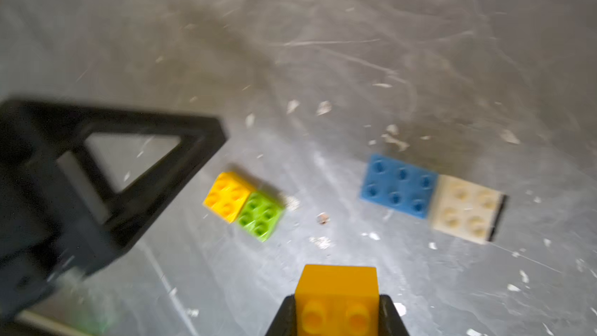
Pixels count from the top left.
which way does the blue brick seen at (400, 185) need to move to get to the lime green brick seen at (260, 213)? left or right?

left

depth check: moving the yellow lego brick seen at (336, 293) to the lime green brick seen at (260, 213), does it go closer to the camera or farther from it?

farther

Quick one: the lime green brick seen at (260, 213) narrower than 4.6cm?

yep

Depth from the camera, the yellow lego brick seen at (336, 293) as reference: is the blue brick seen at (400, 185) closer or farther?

farther

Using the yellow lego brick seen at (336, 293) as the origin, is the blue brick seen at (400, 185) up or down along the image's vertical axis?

up

